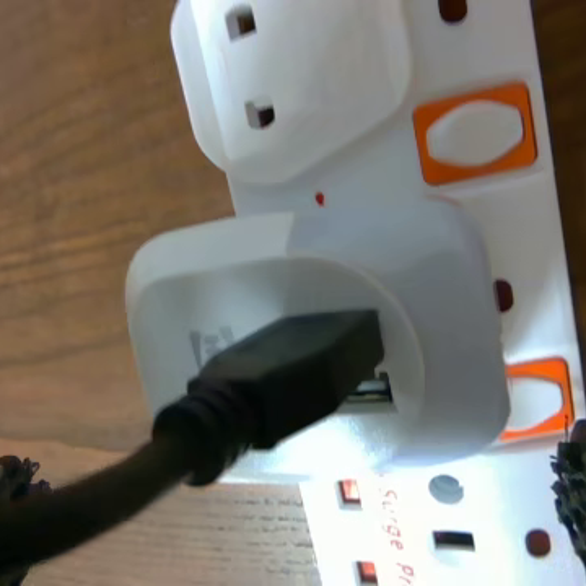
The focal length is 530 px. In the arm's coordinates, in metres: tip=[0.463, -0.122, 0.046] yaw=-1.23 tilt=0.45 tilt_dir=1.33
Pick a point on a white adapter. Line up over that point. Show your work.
White adapter: pixel (235, 274)
Spot straight below the gripper: (278, 482)
Gap right in the image ≈ -0.007 m
Gap up in the image ≈ 0.039 m
Image right, in the arm's axes = (cos(yaw), sin(yaw)) = (cos(-1.23), sin(-1.23)) = (0.334, -0.942)
Image up, in the arm's axes = (-sin(yaw), cos(yaw)) = (0.942, 0.334)
Move = gap right × image right + gap up × image up = -0.007 × (0.334, -0.942) + 0.039 × (0.942, 0.334) = (0.034, 0.020) m
New position = tip + move = (0.463, -0.122) + (0.034, 0.020) = (0.497, -0.102) m
Distance to move = √(0.034² + 0.020²) = 0.039 m
Lined up to begin with (within 0.02 m)? 0.039 ≥ 0.02, so no
